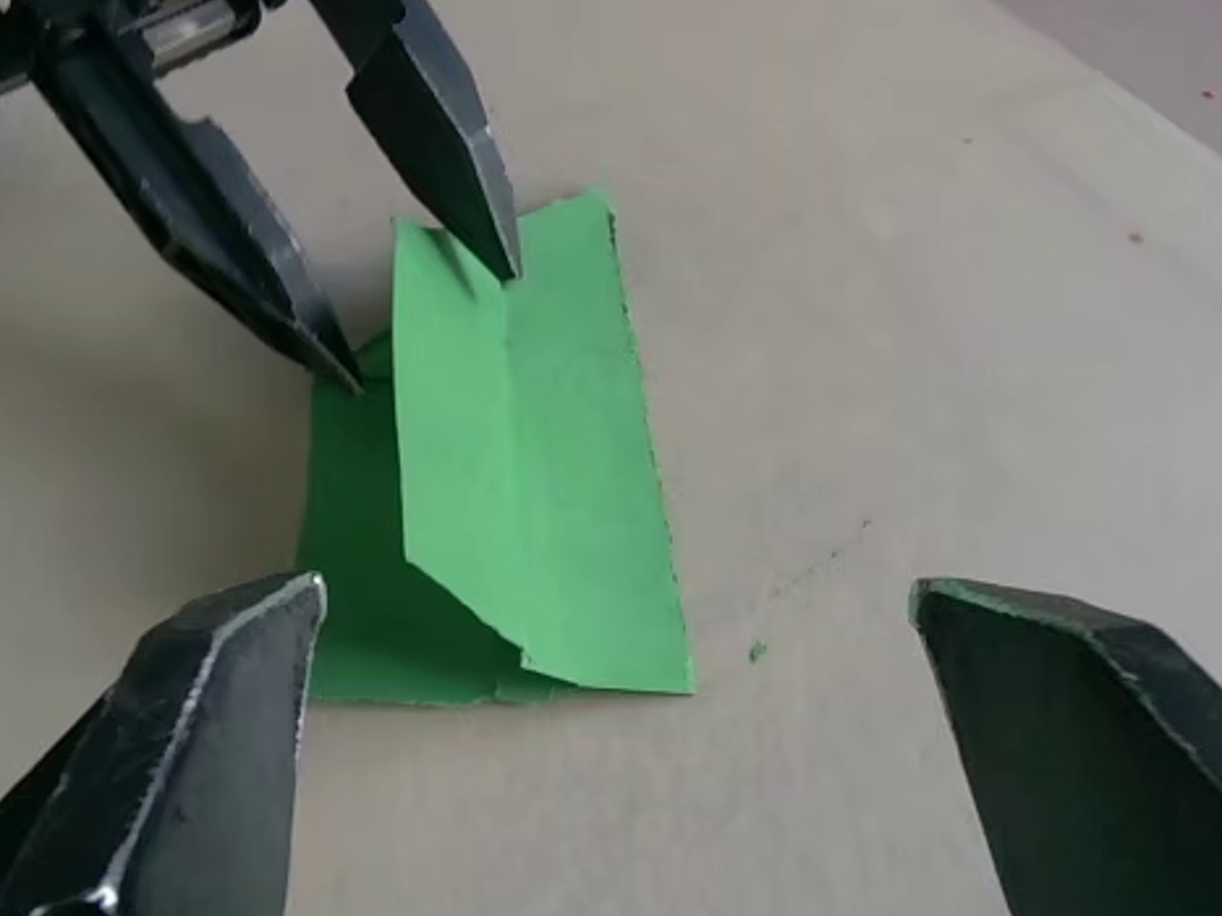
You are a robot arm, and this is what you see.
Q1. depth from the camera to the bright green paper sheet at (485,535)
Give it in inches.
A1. I'd say 7.1 in.

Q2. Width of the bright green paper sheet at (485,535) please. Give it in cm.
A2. Somewhere near 6.9 cm.

